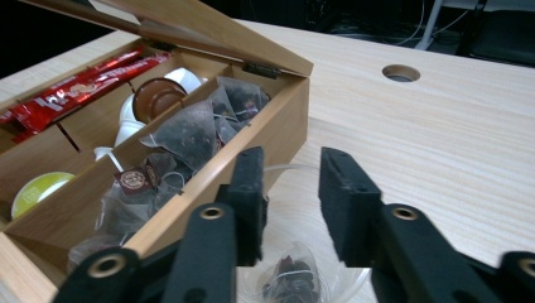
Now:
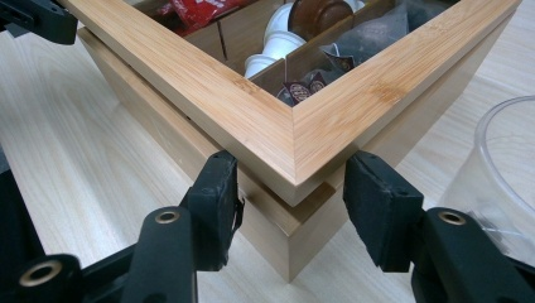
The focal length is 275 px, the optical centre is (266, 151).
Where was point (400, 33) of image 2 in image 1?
[212, 114]
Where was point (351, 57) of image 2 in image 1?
[162, 146]
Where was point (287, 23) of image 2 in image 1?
[132, 112]
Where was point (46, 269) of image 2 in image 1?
on the gripper
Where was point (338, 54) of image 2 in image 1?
[154, 144]
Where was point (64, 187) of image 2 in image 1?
out of view
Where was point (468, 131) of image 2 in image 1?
[309, 175]
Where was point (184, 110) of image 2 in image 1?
out of view
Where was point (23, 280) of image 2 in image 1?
on the gripper
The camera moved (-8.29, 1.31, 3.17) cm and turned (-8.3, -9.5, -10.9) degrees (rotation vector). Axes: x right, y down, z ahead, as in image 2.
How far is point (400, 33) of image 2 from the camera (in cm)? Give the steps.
In image 1: (212, 114)
Lens distortion: small
Corrected for the turn = (212, 114) rotated by (8.3, 9.5, 10.9) degrees = (269, 68)
Shift in x = 269 - 400 = -131 px
Pixels from centre = 269 - 266 = 3 px
Depth = (focal length · move right - pixels from centre · move ahead) / shift = (275 · (-8.29) - 3 · 3.17) / (-131) = (-2279.75 - 9.51) / (-131) = -2289.26 / (-131) = 17.5 cm
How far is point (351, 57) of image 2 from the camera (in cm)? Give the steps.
In image 1: (162, 146)
Lens distortion: small
Corrected for the turn = (162, 146) rotated by (8.3, 9.5, 10.9) degrees = (216, 92)
Shift in x = 216 - 351 = -135 px
Pixels from centre = 216 - 266 = -50 px
Depth = (focal length · move right - pixels from centre · move ahead) / shift = (275 · (-8.29) - (-50) · 3.17) / (-135) = (-2279.75 - (-158.5)) / (-135) = -2121.25 / (-135) = 15.7 cm
